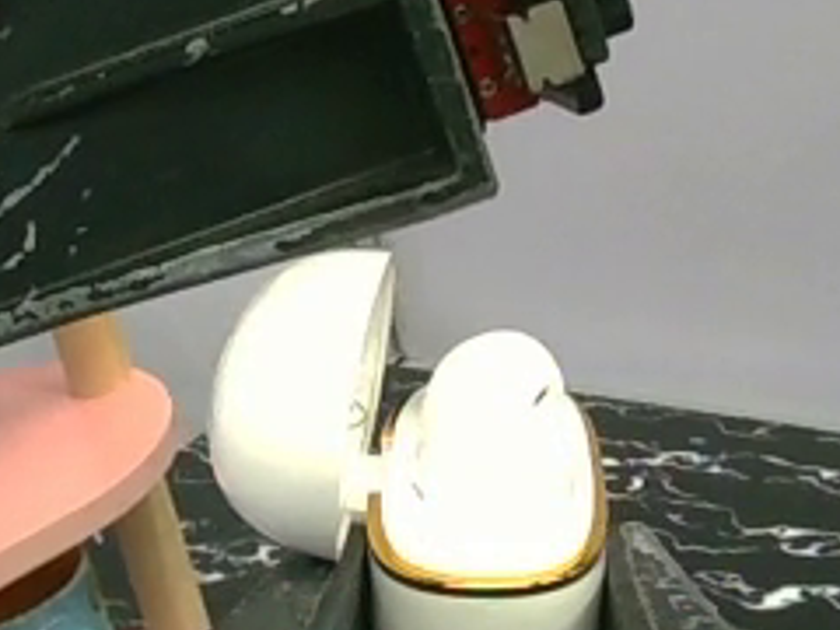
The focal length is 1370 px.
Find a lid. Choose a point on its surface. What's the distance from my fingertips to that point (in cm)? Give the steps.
Where the fingertips would meet: pixel (481, 558), depth ≈ 14.9 cm
Lid: pixel (309, 341), depth ≈ 12.5 cm
Forward = object depth − fingertip depth = 12.5 − 14.9 = -2.4 cm
Right of the fingertips ≈ -1.5 cm
Down from the fingertips ≈ -2.3 cm
Distance = √(forward² + right² + down²) = √((-2.4)² + (-1.5)² + (-2.3)²) = 3.6 cm
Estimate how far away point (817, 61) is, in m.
0.84
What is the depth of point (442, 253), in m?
1.08
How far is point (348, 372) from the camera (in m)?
0.12
